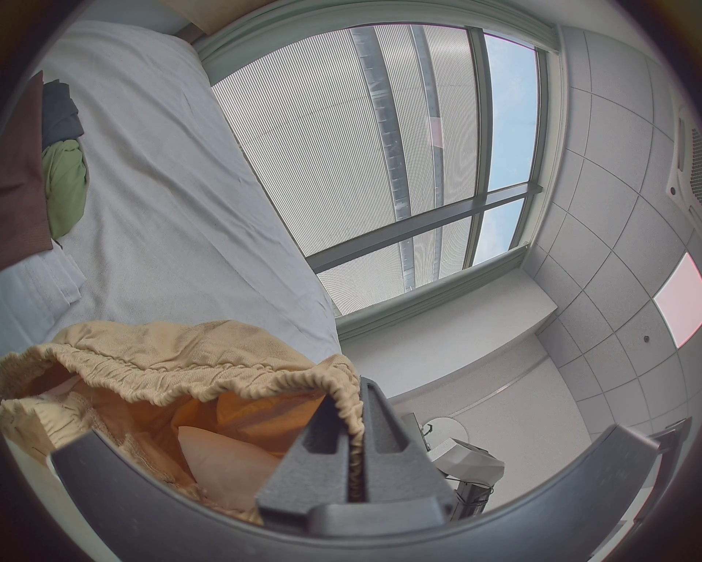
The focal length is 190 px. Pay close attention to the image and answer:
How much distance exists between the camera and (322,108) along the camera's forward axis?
0.809 meters

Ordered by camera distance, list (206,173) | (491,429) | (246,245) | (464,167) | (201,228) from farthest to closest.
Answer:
(491,429) > (464,167) > (246,245) > (206,173) > (201,228)

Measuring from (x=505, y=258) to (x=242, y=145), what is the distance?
276.7cm

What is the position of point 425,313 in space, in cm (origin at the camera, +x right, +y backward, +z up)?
(89.7, -215.3, -37.9)

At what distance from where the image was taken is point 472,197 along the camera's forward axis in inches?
58.77

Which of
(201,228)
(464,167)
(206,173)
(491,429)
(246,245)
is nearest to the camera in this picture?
(201,228)

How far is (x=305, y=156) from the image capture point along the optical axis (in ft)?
3.235

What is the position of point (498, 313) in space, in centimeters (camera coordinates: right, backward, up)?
(176.0, -187.3, -37.7)

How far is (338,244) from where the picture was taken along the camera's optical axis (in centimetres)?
152.6

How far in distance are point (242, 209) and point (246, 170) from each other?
1.027 feet

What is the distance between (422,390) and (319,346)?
166.7 cm

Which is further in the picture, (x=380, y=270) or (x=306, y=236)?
(x=380, y=270)

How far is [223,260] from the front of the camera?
0.433m

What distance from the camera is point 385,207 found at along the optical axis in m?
1.385

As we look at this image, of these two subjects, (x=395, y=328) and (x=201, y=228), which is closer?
(x=201, y=228)

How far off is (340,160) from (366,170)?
19.1 centimetres

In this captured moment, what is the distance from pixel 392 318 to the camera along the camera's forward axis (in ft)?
6.655

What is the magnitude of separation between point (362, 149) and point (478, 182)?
111.2 centimetres

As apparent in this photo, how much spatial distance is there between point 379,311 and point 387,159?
1.373 metres

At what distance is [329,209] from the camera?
1.286 m

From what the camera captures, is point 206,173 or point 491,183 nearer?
point 206,173

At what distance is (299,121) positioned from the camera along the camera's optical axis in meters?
0.833

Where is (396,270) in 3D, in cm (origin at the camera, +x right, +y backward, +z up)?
(43.2, -175.5, 10.1)
